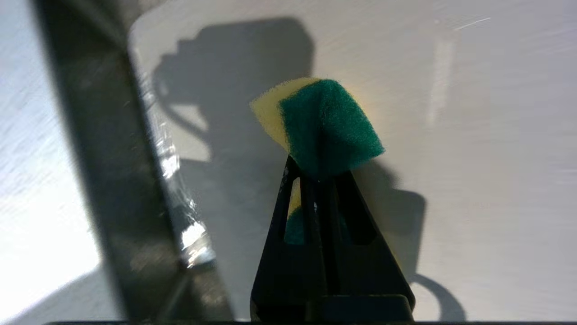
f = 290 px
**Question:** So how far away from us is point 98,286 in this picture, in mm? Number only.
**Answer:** 271

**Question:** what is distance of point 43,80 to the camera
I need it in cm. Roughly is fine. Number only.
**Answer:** 26

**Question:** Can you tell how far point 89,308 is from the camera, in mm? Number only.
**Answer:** 269

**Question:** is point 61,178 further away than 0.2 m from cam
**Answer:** yes

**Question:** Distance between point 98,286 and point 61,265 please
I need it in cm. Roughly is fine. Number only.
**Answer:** 4

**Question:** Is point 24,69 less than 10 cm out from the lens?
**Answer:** no

